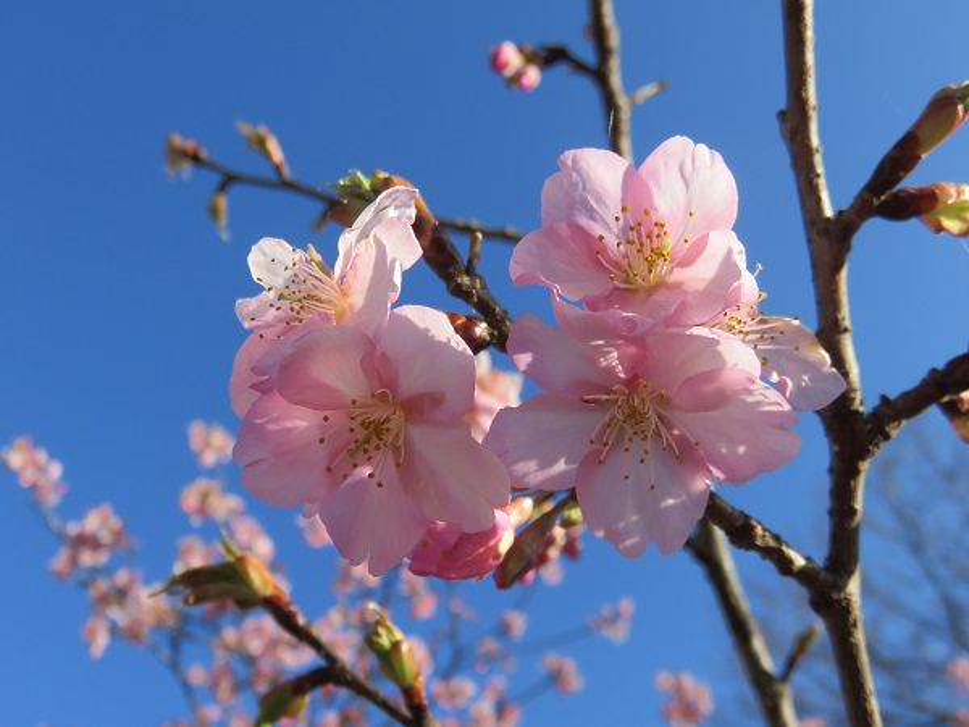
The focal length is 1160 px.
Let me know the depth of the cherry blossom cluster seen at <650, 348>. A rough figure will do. 13 cm from the camera.
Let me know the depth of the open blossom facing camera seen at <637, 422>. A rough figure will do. 14 cm from the camera.
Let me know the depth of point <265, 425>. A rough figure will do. 13 cm from the camera.
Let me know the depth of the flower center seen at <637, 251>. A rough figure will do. 14 cm from the camera.
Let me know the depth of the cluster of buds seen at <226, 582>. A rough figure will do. 17 cm from the camera.
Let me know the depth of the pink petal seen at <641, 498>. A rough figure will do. 13 cm from the camera.
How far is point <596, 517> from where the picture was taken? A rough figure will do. The camera is 13 cm from point <596, 517>.
